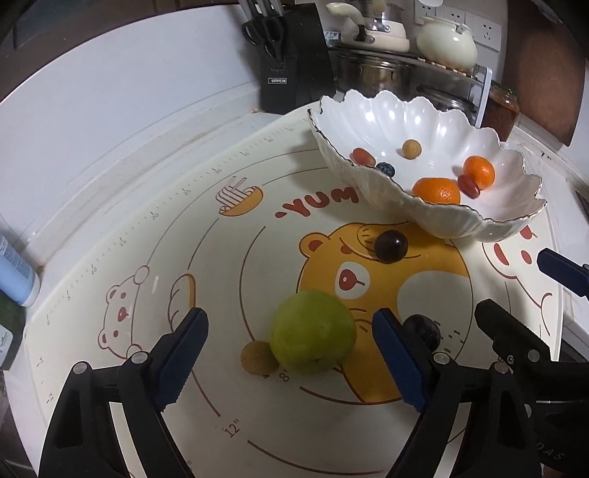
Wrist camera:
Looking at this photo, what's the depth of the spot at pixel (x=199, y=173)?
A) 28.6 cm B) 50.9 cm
A)
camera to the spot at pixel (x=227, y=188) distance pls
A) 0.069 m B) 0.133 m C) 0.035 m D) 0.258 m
D)
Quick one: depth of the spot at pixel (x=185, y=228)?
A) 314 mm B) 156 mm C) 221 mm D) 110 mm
C)
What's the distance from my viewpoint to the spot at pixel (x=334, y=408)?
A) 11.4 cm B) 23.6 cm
A)
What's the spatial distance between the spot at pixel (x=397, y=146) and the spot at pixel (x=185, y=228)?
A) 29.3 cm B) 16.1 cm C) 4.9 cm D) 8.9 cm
A)
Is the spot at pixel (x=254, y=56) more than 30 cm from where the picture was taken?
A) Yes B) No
A)
